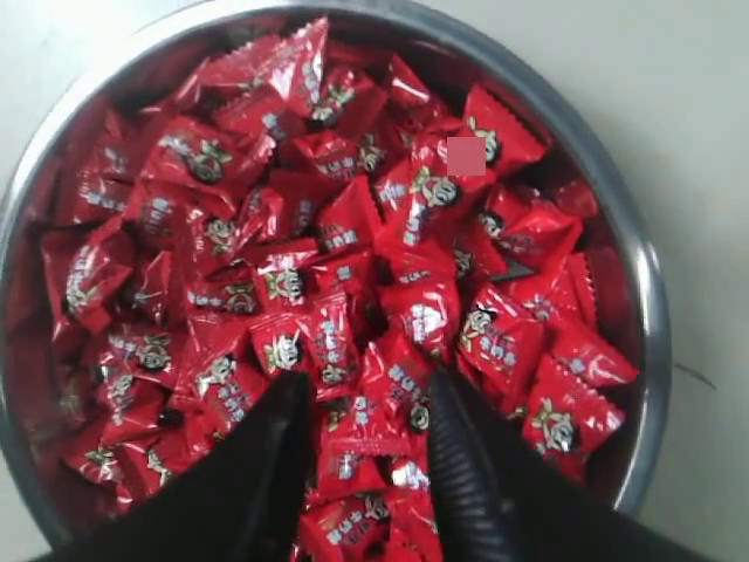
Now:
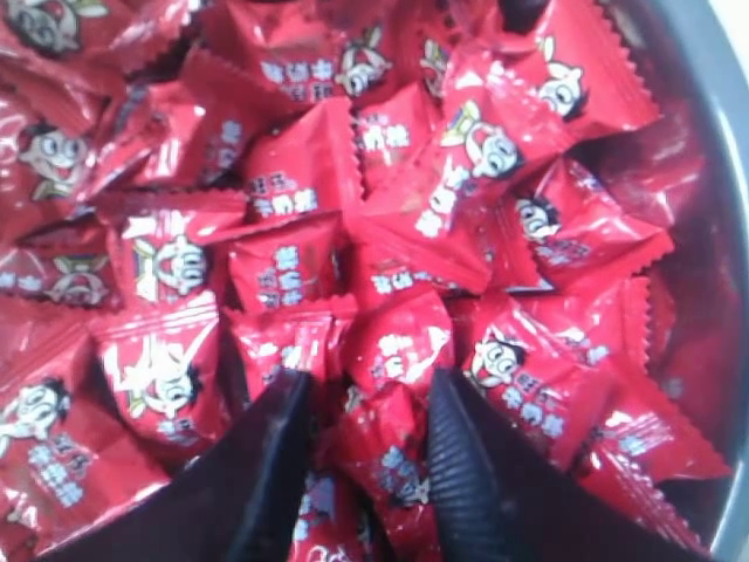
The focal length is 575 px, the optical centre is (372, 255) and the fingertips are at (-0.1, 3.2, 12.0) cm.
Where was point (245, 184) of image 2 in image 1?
[317, 232]
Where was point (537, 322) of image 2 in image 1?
[503, 294]
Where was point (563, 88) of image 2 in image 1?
[487, 144]
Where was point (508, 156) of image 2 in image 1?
[450, 192]
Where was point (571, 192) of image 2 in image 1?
[514, 204]
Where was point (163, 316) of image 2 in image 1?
[281, 314]
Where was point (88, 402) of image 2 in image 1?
[246, 364]
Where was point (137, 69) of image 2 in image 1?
[253, 182]
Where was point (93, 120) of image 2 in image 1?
[235, 211]
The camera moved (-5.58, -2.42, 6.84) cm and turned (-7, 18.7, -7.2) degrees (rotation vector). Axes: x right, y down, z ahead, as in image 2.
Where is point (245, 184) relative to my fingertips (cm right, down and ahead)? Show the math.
Match in image 1: (317, 232)
Lens distortion: small
With the camera's turn undone = (317, 232) rotated by (7, -18.7, 7.2) degrees = (121, 135)
Shift in x = 121 - 245 = -124 px
Pixels from centre = 121 - 372 = -251 px
Depth = (focal length × move right - pixels from centre × move ahead) / shift = (575 × (-5.58) - (-251) × 6.84) / (-124) = (-3208.5 - (-1716.84)) / (-124) = -1491.66 / (-124) = 12.0 cm
Right of the camera = (x - centre x) × depth / focal length = (245 - 372) × 12.0 / 575 = -2.7 cm
Down from the camera = (y - centre y) × depth / focal length = (184 - 255) × 12.0 / 575 = -1.5 cm
Offset = (right, down, depth) - fingertips = (-2.7, -1.5, 12.0) - (-0.1, 3.2, 12.0) = (-2.6, -4.7, 0.0) cm
Is that point where the fingertips would close? no
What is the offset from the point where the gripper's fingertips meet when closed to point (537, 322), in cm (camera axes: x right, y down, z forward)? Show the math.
Match in image 1: (503, 294)
Lens distortion: small
With the camera's turn undone = (503, 294) rotated by (7, -18.7, 7.2) degrees = (312, 227)
Shift in x = 312 - 537 = -225 px
Pixels from centre = 312 - 372 = -60 px
Depth = (focal length × move right - pixels from centre × move ahead) / shift = (575 × (-5.58) - (-60) × 6.84) / (-225) = (-3208.5 - (-410.4)) / (-225) = -2798.1 / (-225) = 12.4 cm
Right of the camera = (x - centre x) × depth / focal length = (537 - 372) × 12.4 / 575 = 3.6 cm
Down from the camera = (y - centre y) × depth / focal length = (322 - 255) × 12.4 / 575 = 1.4 cm
Offset = (right, down, depth) - fingertips = (3.6, 1.4, 12.4) - (-0.1, 3.2, 12.0) = (3.7, -1.8, 0.4) cm
Is that point where the fingertips would close? maybe
